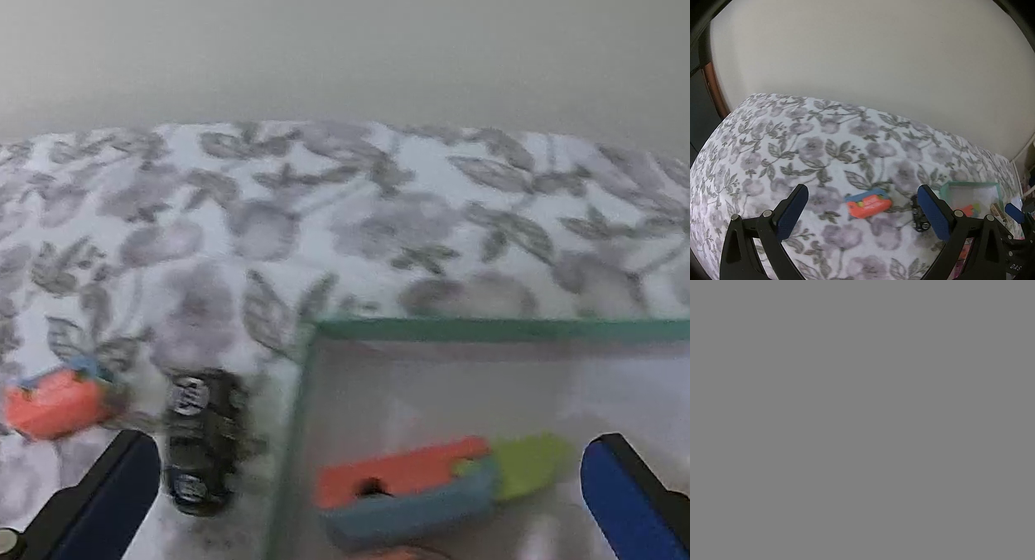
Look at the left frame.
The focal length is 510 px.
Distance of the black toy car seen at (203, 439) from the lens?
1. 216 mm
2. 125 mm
1.
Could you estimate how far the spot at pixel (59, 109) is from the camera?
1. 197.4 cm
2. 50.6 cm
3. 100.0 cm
2.
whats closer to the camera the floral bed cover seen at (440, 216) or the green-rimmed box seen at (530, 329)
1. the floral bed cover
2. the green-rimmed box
2.
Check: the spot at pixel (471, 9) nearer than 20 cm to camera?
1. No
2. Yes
1.
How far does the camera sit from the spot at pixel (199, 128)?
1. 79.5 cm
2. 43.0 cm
2.
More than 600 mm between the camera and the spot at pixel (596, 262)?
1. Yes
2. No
2.
